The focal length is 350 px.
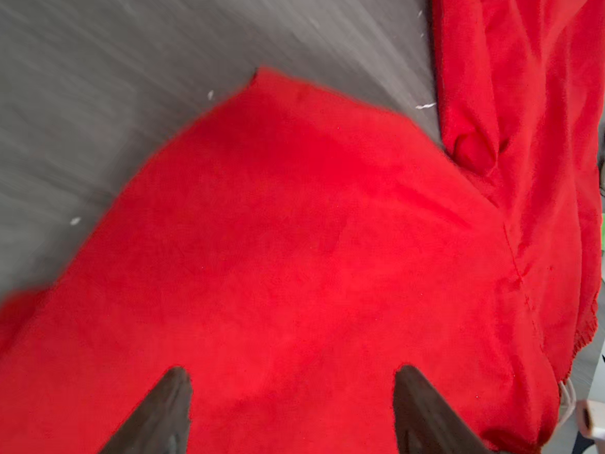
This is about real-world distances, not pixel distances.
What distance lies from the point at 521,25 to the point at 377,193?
0.544 ft

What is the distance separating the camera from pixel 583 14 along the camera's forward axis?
0.348 meters

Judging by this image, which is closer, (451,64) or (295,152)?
(295,152)

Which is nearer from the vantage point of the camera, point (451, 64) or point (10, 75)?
point (10, 75)

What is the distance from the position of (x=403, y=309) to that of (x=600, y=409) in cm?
28.9

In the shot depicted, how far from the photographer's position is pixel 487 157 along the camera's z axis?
25.6cm

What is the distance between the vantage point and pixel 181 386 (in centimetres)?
9.2

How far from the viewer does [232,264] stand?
0.533 ft

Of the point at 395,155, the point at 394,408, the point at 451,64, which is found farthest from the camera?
the point at 451,64

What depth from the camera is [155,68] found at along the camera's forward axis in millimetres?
132

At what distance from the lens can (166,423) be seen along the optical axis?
81 mm

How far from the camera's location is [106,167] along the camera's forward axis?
13.0 centimetres

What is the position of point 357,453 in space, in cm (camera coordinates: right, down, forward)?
(3.2, 12.6, 22.4)

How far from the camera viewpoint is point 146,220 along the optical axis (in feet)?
0.465

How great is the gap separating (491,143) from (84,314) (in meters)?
0.263

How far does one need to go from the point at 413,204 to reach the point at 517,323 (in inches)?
6.87

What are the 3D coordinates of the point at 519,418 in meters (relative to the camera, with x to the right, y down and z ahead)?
(0.204, 0.167, 0.358)

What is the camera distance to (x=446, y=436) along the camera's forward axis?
0.241ft

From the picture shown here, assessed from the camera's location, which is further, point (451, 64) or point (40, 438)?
point (451, 64)

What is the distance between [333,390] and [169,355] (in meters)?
0.098

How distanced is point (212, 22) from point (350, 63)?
83 mm

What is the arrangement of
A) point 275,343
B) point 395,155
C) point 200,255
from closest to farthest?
point 200,255 → point 275,343 → point 395,155

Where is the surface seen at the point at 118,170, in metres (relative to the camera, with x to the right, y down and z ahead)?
(-0.073, -0.021, 0.133)
